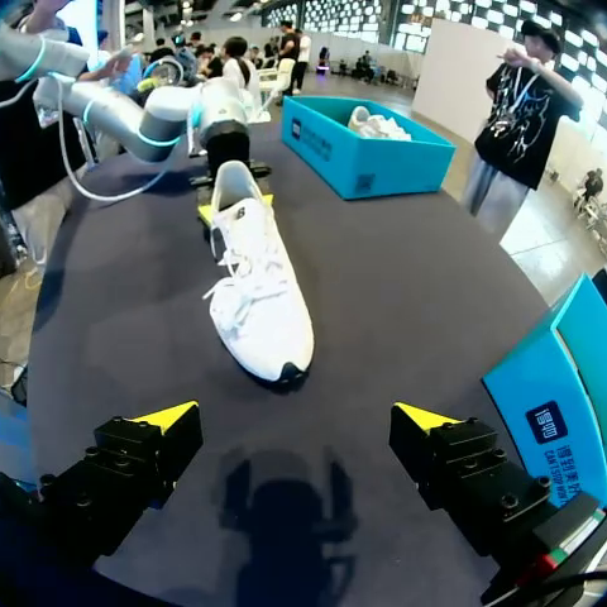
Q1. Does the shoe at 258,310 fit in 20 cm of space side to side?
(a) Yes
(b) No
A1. (a) Yes

